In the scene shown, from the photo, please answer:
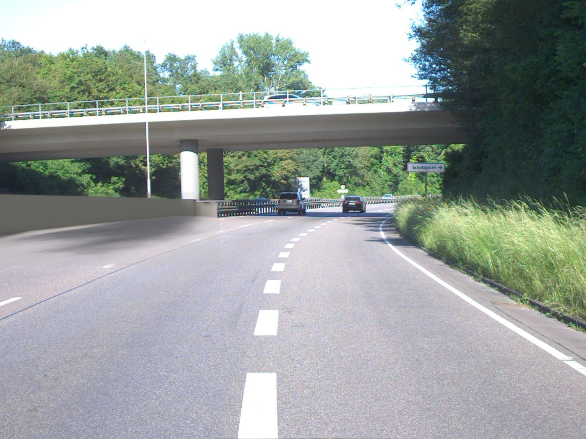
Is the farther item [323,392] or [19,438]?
[323,392]

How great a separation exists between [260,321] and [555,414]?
21.4 feet

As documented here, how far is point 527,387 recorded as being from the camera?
10079 millimetres

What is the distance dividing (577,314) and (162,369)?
21.6 feet

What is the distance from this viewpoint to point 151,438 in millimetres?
7811

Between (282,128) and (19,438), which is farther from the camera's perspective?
(282,128)

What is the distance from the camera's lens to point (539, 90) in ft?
129

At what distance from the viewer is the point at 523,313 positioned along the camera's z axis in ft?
54.4

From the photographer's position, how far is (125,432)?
818 cm

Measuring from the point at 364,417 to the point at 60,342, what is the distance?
5019 millimetres

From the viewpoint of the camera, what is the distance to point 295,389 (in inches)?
388

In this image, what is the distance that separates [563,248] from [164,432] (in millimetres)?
10191

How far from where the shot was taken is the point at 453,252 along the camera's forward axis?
3107 cm

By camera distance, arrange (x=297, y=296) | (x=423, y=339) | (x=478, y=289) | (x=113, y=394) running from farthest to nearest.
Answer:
(x=478, y=289) → (x=297, y=296) → (x=423, y=339) → (x=113, y=394)

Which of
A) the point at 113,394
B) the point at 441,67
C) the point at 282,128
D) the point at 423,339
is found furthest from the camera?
the point at 282,128

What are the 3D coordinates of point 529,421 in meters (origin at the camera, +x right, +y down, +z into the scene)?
(1.63, 1.38, 8.61)

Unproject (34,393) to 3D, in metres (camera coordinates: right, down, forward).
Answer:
(-1.95, 1.31, 9.51)

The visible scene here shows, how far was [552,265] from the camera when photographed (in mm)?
18007

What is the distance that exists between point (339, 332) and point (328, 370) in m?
3.08

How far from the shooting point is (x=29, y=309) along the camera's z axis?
16.3 metres

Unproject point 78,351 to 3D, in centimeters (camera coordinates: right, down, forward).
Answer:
(-207, 127, 1214)

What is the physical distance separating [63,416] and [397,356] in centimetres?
424
